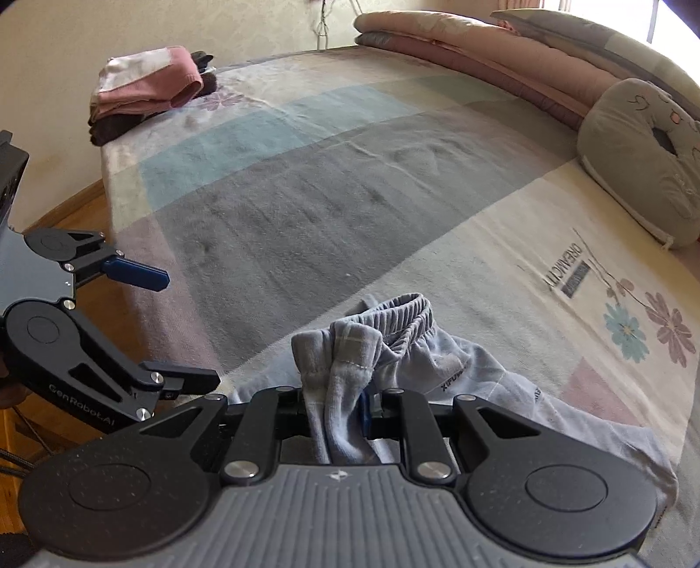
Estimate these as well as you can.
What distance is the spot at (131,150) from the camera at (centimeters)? 44.2cm
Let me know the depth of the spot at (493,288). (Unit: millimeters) 263mm
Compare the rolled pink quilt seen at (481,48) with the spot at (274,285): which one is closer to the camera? the spot at (274,285)
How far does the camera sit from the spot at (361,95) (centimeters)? 53.1cm
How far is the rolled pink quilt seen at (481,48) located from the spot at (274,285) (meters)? 0.882m
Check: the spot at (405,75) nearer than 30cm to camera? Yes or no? no
